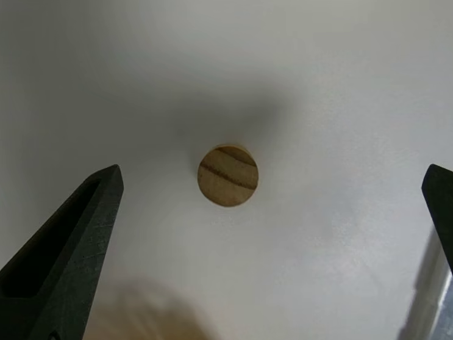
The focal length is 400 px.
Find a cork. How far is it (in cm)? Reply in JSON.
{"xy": [227, 175], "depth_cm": 20.7}
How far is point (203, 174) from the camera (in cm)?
20.7
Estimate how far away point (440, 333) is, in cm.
22.7
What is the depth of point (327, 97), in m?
0.223
